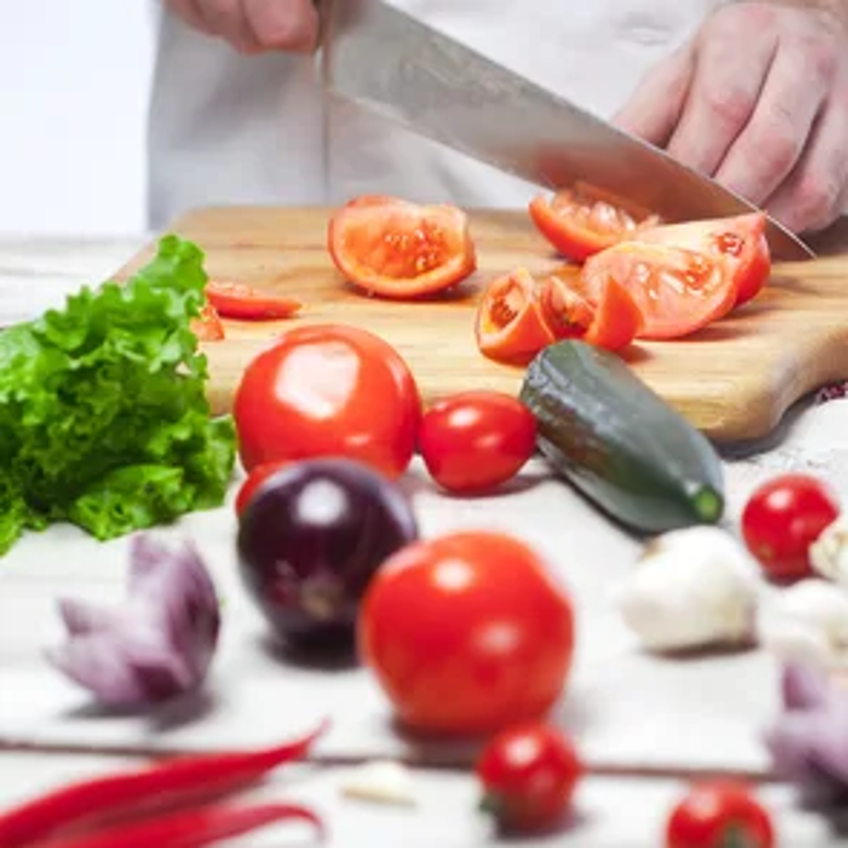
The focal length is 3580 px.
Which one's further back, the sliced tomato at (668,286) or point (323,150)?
point (323,150)
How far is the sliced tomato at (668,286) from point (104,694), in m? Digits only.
0.44
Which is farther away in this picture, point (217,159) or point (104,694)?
point (217,159)
